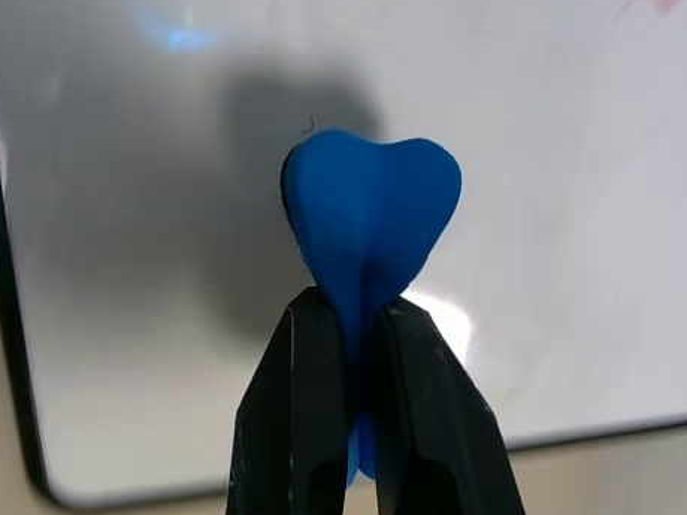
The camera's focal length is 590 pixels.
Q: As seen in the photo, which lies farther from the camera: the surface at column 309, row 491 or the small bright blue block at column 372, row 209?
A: The small bright blue block at column 372, row 209, it's more distant.
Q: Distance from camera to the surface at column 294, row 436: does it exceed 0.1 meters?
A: no
